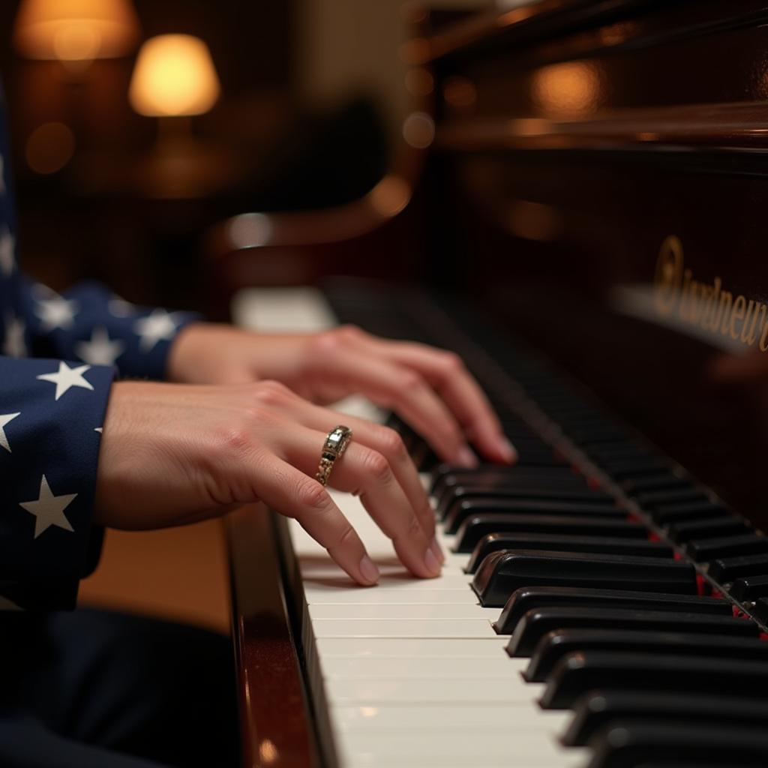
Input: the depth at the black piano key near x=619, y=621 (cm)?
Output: About 61.3 centimetres.
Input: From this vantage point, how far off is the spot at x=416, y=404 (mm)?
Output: That's 846 millimetres.
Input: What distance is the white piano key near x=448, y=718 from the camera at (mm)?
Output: About 569 millimetres.
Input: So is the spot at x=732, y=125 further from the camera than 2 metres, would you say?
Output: No.
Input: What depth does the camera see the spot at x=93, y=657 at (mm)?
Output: It's roughly 860 millimetres from the lens.
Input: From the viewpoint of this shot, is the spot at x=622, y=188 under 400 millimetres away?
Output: No.
